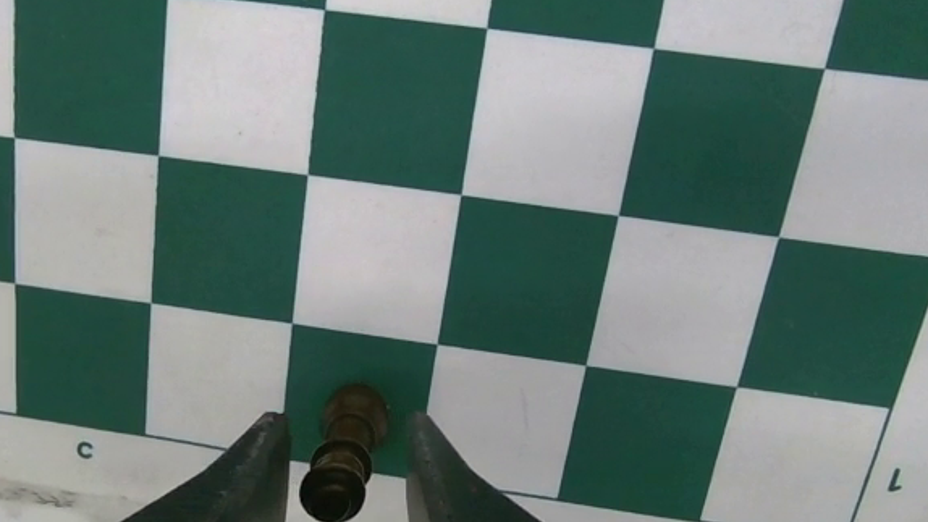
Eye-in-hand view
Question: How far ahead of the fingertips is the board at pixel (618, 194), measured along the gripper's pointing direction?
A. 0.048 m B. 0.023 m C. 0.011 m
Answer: A.

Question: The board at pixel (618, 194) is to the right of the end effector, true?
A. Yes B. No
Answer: A.

